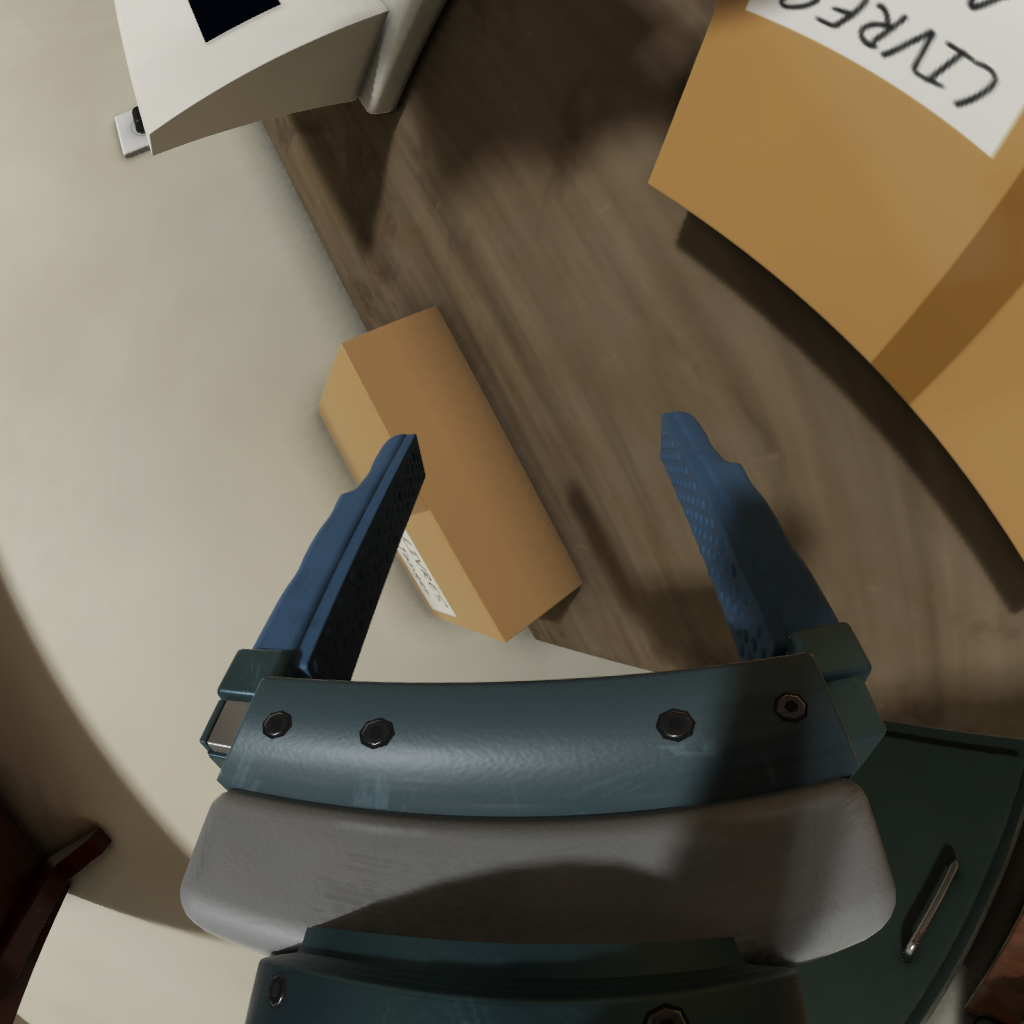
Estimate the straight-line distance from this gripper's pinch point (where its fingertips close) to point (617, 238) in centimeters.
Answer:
11.3

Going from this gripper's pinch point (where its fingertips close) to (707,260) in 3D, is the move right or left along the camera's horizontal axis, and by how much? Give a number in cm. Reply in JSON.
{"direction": "right", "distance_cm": 6.8}

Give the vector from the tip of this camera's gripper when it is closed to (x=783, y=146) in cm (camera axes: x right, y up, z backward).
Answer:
(6.5, 7.7, 6.9)

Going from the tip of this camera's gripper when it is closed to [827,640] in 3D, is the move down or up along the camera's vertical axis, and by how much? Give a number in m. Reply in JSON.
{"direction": "down", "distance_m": 0.044}

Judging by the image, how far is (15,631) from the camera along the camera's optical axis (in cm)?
30.6

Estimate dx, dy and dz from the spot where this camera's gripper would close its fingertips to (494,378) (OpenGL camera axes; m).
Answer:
(-0.021, 0.070, -0.175)

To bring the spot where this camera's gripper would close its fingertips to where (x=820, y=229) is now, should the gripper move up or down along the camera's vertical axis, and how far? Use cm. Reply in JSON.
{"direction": "up", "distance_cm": 5.5}

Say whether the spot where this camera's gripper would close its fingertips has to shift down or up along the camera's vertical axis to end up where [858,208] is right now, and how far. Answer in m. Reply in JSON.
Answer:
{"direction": "up", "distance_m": 0.056}

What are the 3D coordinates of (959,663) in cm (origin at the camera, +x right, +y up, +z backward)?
(19.6, -6.6, -15.2)

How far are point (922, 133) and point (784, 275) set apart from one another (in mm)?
62

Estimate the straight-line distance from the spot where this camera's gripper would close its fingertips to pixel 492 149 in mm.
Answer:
182

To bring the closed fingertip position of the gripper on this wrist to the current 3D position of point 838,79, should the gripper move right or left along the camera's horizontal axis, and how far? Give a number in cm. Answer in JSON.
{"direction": "right", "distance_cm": 7.2}

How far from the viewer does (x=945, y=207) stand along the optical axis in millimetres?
73

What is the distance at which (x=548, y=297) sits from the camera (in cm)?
25.7

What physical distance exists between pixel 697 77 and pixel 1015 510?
0.15 metres

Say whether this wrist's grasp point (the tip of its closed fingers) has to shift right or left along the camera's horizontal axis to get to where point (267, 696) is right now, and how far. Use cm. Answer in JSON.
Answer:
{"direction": "left", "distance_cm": 4.5}

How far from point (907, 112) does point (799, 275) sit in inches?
2.35

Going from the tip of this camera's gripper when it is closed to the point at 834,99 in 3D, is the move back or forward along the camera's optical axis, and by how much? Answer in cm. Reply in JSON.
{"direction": "back", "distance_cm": 8.8}

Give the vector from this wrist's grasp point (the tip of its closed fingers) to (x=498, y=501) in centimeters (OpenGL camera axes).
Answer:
(-1.9, -1.5, -19.4)

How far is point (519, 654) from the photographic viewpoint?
0.55 meters
